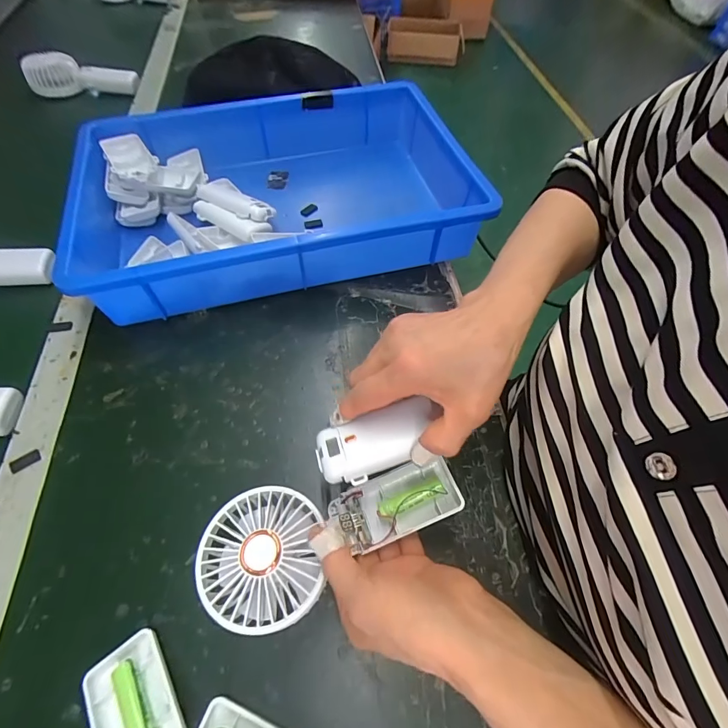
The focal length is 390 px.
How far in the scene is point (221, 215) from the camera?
0.451 m

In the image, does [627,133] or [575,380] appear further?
[627,133]

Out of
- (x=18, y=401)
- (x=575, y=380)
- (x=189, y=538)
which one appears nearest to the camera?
(x=575, y=380)

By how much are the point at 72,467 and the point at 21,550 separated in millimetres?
64

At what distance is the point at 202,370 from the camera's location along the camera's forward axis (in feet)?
1.252

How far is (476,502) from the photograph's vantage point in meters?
0.316

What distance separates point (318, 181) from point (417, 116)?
0.157m

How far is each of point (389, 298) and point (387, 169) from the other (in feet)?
0.792

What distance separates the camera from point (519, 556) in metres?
0.297

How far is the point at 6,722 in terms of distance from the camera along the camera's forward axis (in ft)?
0.788

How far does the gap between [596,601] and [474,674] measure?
7.4 cm

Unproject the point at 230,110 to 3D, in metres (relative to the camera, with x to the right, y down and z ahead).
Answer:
(-0.178, -0.336, 0.518)

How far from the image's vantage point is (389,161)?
55.3 centimetres

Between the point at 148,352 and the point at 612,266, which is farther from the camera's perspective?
the point at 148,352

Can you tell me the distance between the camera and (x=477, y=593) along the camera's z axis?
223 mm

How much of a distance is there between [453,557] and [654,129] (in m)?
0.325

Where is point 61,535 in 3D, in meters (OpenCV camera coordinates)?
(-0.231, 0.131, 0.297)

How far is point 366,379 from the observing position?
0.255m

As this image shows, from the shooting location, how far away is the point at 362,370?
0.264m

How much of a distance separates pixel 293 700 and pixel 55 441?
0.284 meters

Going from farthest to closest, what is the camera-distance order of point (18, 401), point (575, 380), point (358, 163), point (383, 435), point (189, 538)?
point (358, 163)
point (18, 401)
point (189, 538)
point (383, 435)
point (575, 380)

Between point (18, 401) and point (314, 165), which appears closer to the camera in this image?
point (18, 401)

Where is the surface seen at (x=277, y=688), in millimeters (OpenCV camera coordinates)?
(-57, 214, 257)
